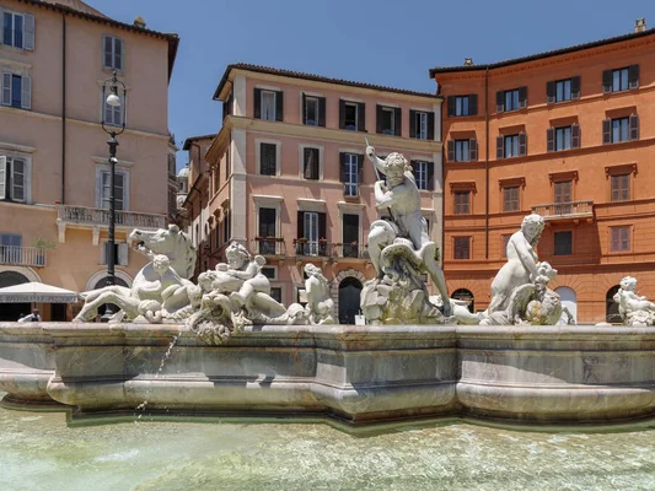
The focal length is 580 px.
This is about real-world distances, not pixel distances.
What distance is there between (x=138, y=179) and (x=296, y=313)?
2517 centimetres

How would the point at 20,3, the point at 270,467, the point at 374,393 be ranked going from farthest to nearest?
1. the point at 20,3
2. the point at 374,393
3. the point at 270,467

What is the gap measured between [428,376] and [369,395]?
74 cm

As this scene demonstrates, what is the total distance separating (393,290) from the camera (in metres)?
6.25

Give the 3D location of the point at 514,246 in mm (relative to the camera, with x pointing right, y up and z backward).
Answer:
(2218, -7, -6830)

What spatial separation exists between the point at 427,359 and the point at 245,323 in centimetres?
177

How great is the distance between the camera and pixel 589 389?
5.15 metres

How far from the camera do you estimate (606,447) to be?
4680mm

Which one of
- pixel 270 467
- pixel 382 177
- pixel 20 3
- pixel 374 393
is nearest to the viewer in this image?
pixel 270 467

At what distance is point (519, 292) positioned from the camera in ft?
20.8

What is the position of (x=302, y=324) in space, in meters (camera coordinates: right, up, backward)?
(-0.25, -0.81, -5.93)

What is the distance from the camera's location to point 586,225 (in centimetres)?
3092

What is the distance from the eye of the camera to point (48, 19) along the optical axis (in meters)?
27.7

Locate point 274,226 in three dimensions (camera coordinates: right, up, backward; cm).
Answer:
(-282, 102, -3114)

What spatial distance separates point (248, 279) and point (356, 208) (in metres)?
26.7

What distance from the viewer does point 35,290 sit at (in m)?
18.4

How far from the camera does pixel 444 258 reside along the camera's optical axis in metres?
33.7

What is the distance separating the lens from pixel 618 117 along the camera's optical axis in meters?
30.7

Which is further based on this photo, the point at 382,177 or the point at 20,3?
the point at 382,177

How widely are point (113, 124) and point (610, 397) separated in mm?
27608

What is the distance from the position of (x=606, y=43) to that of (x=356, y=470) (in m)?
32.9

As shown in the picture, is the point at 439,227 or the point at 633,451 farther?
the point at 439,227

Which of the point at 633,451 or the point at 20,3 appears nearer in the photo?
the point at 633,451
